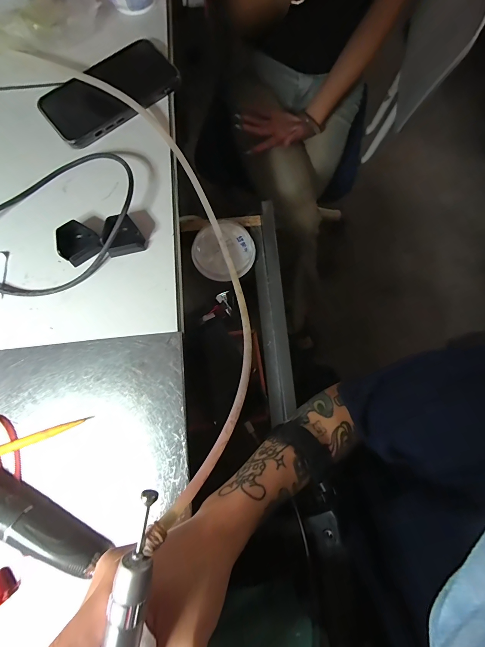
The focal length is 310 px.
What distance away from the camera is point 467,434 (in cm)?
25.7

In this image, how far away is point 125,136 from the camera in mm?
334

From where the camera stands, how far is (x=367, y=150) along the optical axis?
790mm

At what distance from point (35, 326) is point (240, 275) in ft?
0.785

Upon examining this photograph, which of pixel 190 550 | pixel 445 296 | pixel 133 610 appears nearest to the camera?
pixel 133 610

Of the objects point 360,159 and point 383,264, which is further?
point 383,264

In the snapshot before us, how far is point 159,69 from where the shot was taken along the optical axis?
348 millimetres

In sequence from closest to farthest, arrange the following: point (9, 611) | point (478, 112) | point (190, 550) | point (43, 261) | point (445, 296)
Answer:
1. point (190, 550)
2. point (9, 611)
3. point (43, 261)
4. point (445, 296)
5. point (478, 112)

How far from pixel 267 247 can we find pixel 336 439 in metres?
0.255

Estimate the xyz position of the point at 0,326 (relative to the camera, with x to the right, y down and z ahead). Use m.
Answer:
(-0.233, 0.003, 0.294)

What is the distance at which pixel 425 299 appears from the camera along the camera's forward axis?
116.8cm

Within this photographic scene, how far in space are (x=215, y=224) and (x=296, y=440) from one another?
237mm

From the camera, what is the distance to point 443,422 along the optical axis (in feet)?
0.888

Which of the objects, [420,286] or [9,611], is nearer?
[9,611]

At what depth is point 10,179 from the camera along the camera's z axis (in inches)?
12.98

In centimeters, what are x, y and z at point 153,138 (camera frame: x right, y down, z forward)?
(-9.7, -20.2, 33.5)

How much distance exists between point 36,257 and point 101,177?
10.8cm

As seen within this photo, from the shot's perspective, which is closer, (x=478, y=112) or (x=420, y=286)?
(x=420, y=286)

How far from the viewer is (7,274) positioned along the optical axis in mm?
306

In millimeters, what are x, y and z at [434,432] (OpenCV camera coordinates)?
(171, 98, 274)

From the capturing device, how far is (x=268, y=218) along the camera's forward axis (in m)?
0.421

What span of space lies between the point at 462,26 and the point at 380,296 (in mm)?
846

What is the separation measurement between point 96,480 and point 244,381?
7.92 inches
